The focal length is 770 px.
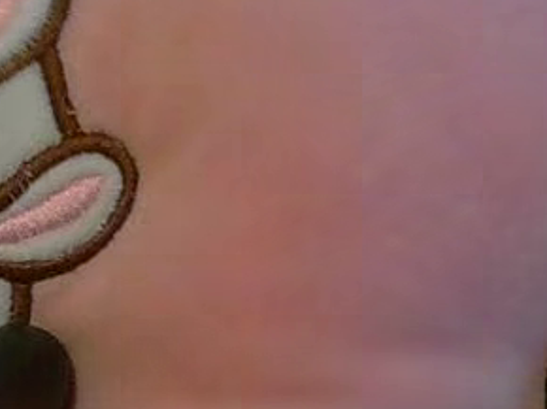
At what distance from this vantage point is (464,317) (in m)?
0.095

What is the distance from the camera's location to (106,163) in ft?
0.359

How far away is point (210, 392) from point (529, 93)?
5.6cm

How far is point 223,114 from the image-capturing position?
10.5cm

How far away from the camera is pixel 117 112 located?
0.361ft

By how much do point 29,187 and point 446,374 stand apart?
0.205ft

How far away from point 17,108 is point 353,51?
0.049m

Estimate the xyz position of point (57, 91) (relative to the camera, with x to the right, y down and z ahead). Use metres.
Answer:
(-0.031, -0.016, 0.112)

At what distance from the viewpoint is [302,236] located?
9.9cm

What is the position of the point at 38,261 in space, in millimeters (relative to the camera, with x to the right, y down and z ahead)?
(-32, 8, 106)

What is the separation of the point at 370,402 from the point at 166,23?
0.058 m

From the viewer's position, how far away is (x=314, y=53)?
0.102 meters

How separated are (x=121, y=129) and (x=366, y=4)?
37 millimetres

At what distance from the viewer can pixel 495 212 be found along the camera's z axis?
9.7 centimetres

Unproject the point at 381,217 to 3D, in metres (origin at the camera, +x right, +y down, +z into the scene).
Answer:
(0.013, 0.002, 0.097)

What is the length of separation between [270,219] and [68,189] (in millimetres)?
30

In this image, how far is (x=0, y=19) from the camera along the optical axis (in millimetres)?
114

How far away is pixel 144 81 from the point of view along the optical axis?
0.110 m
